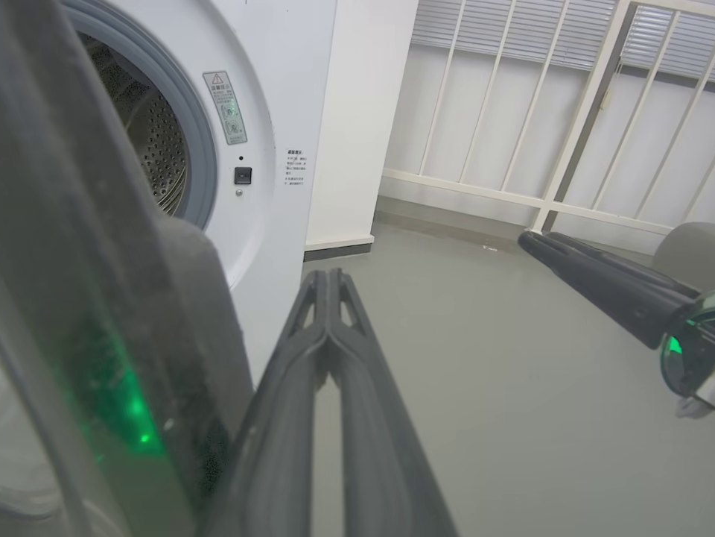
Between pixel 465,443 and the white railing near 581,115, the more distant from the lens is the white railing near 581,115.
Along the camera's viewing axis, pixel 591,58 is 1.40 m out.
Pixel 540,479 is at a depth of 0.73 m.
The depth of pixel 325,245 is 1.36 m.
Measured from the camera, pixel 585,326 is 1.26 m away.
